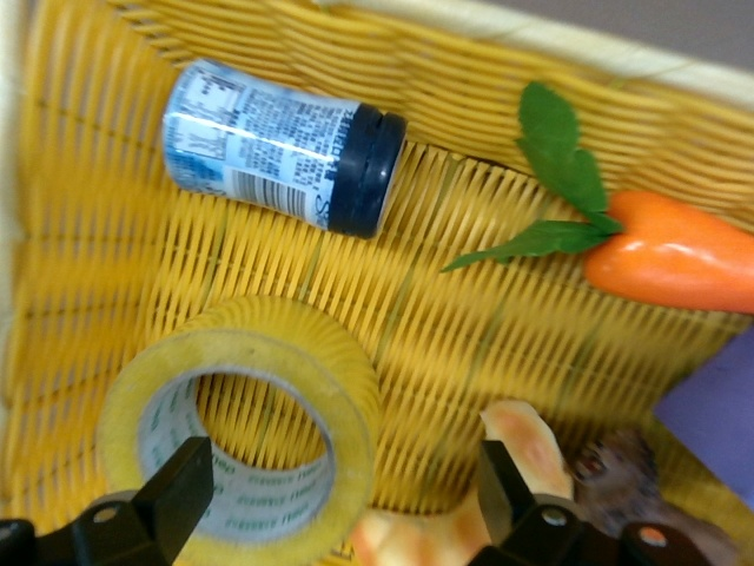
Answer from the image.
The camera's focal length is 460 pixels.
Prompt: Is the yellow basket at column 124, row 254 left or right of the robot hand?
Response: Left.

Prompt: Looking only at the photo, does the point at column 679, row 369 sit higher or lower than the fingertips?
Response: Higher.

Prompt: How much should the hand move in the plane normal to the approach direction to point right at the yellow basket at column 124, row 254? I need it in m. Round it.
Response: 0.10m left, 0.07m up.

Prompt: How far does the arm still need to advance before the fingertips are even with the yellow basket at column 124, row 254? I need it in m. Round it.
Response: 0.05m.

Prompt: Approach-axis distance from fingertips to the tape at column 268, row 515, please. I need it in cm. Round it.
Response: 4cm.

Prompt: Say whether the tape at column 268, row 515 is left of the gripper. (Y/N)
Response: Y.

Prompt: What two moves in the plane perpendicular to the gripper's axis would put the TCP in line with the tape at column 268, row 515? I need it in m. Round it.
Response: 0.04m left, 0.05m down.

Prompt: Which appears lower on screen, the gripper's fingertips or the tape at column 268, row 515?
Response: The tape at column 268, row 515.

